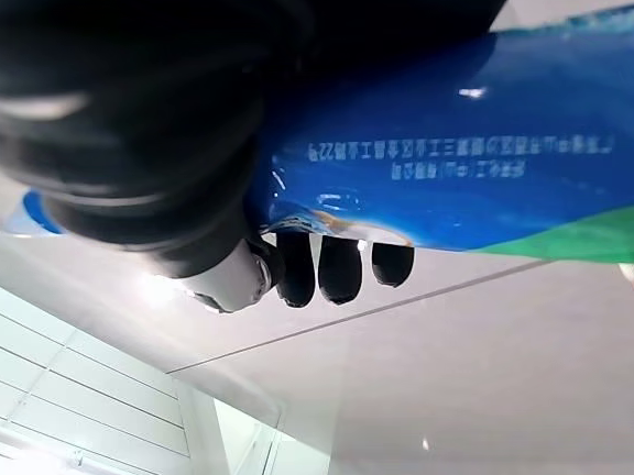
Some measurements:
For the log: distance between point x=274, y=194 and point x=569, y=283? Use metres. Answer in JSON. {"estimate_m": 0.755}
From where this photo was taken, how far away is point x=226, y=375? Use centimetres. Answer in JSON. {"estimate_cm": 122.1}
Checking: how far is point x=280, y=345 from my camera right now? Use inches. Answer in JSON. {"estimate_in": 39.8}
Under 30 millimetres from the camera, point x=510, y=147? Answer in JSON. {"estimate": false}
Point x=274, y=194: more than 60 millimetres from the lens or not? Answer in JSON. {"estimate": true}
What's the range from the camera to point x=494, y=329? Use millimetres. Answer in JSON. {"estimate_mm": 788}
